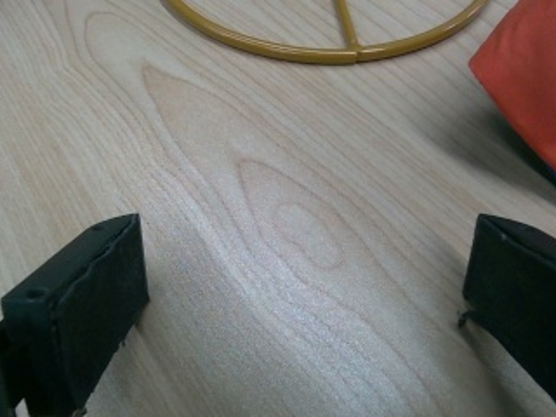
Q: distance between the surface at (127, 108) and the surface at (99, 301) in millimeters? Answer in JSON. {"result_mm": 83}
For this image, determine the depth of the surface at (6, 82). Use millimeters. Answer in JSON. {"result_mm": 136}
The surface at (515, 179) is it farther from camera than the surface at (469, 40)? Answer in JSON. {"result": false}
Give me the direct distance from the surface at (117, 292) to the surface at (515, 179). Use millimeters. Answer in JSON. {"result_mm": 115}
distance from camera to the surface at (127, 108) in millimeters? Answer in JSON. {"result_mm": 130}
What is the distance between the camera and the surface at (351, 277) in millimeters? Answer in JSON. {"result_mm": 102}
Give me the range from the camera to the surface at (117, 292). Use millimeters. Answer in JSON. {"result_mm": 73}
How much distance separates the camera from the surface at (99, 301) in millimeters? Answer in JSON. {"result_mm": 67}
